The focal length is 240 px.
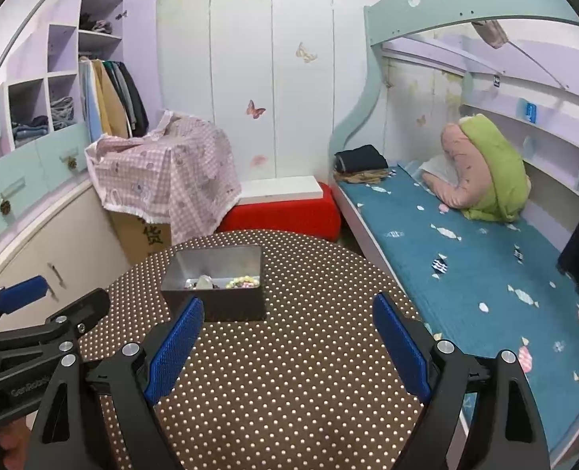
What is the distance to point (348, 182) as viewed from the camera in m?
1.50

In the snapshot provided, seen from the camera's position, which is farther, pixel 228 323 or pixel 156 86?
pixel 156 86

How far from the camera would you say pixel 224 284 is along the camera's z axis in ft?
1.30

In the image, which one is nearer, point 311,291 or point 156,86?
point 311,291

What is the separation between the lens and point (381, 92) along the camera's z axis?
1.43 m

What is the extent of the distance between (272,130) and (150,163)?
0.94 metres

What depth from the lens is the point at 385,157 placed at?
170.2cm

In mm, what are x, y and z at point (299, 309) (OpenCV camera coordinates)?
(16, 110, 354)

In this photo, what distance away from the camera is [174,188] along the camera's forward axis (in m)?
0.89

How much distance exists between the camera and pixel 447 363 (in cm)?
6.2

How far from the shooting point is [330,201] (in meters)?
1.50

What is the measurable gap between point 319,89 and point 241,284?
4.924 feet

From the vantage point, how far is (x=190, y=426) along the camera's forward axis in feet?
0.65

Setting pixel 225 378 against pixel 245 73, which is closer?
pixel 225 378

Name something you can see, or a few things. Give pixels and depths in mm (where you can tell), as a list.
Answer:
- bracelet (242, 281)
- tin (214, 301): 309 mm

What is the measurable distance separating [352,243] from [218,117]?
1259mm

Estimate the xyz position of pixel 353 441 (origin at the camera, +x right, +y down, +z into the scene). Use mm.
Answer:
(69, 218, 184)

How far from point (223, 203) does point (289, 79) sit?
920 mm
